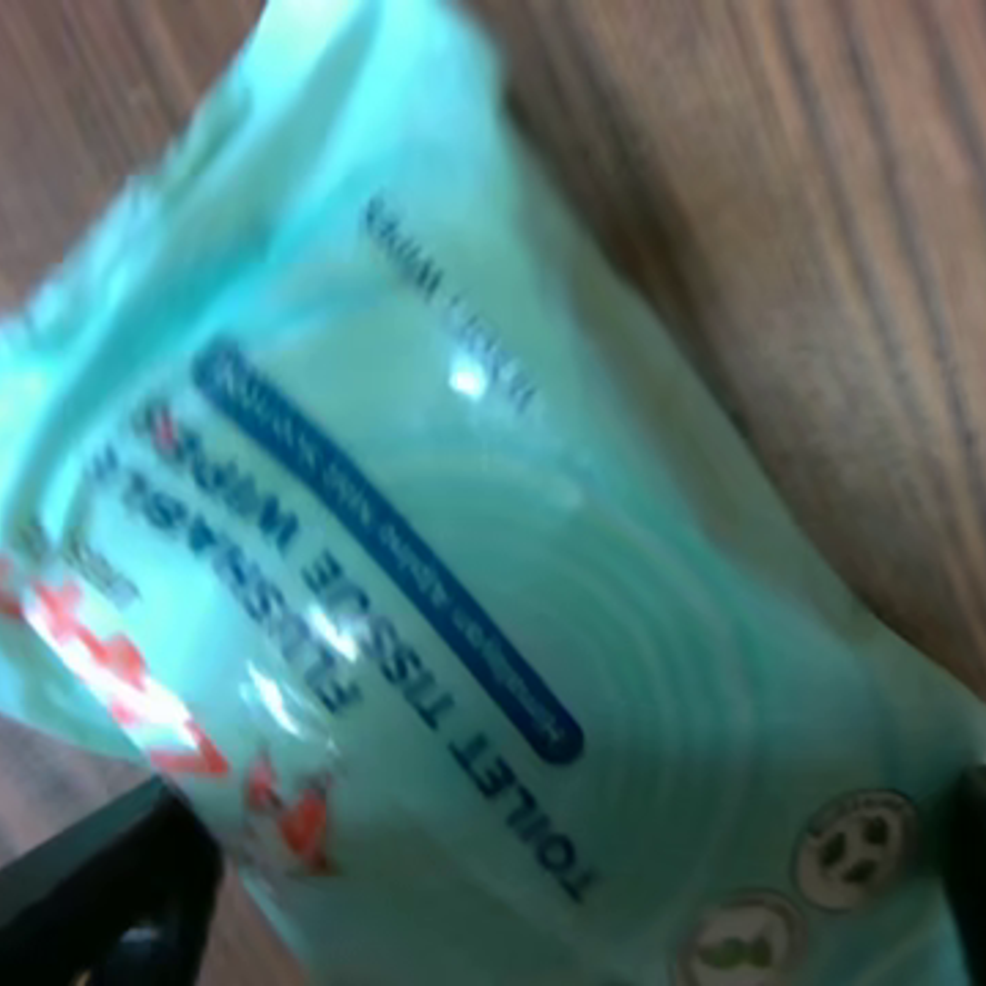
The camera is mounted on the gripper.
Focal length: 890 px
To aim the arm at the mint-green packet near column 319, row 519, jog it 0.020 metres to the left and 0.040 metres up.
